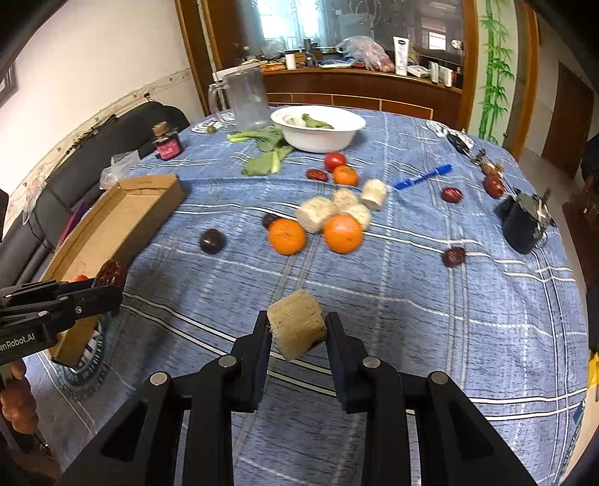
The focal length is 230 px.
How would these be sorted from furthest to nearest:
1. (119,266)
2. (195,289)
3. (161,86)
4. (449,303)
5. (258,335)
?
(161,86) → (195,289) → (449,303) → (119,266) → (258,335)

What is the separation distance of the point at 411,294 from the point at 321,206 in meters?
0.118

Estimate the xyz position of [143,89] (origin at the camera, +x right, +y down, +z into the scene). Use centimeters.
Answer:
(-99.7, -110.8, 94.2)

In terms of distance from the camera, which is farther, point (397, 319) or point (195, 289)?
point (195, 289)

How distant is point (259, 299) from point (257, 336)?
0.335 feet

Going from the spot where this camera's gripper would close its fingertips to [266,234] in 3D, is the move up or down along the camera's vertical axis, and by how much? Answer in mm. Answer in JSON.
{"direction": "up", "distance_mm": 61}

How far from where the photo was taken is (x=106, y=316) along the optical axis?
195 millimetres

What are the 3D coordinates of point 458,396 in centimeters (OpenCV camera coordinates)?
(5.5, 4.7, 5.2)

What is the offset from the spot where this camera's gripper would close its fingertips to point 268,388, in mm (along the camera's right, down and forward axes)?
(-21, 59, 18)

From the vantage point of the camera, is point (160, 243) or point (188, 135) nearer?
point (160, 243)

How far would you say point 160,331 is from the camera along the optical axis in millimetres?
182

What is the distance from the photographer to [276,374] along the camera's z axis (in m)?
0.154

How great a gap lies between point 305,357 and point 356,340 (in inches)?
3.10

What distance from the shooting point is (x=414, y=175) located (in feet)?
0.937

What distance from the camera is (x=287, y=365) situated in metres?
0.157

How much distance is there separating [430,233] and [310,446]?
0.754 ft

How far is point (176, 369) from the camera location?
0.159m

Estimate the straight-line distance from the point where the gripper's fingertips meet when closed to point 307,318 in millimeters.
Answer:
25

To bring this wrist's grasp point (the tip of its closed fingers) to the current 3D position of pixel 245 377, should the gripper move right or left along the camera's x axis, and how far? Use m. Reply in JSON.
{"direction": "left", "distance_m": 0.019}

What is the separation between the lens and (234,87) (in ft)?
1.119

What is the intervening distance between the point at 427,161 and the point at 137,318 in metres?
0.456

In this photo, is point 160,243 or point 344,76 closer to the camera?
point 160,243

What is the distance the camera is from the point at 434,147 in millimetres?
335

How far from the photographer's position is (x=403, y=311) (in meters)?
0.171

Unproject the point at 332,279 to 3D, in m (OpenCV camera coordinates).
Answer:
(0.032, 0.019, 0.201)

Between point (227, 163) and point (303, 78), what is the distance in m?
0.724

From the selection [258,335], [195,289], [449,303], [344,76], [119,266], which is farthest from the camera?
[344,76]
